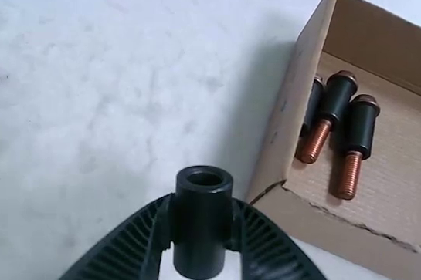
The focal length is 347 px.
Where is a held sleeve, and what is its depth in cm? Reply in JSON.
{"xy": [203, 226], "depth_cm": 11.7}
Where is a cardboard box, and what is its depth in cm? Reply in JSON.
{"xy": [298, 102], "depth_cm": 17.4}
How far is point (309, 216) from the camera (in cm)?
16.0
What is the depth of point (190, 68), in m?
0.228
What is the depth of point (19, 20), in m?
0.215
